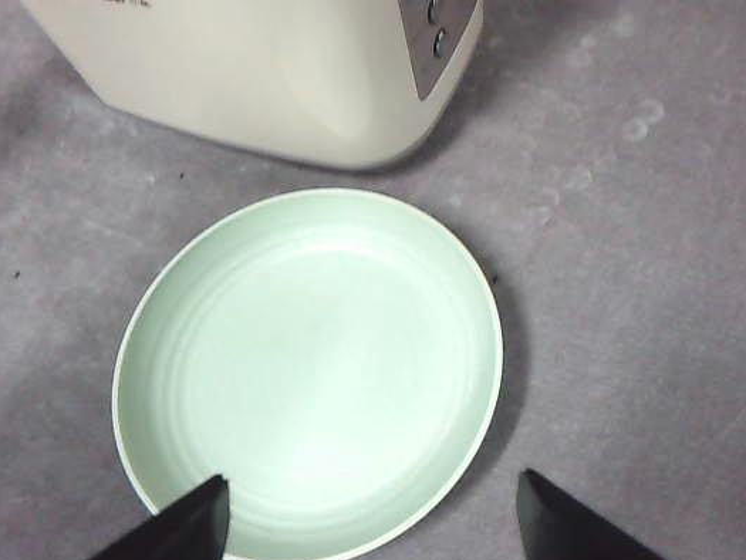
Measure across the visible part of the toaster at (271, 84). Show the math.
True span ≈ 23.0 cm
Endpoints: (88, 84), (456, 84)
Span in the image = 456 - 88 = 368 px
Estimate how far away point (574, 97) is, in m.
0.375
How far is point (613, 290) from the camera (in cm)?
32.4
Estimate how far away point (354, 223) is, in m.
0.357
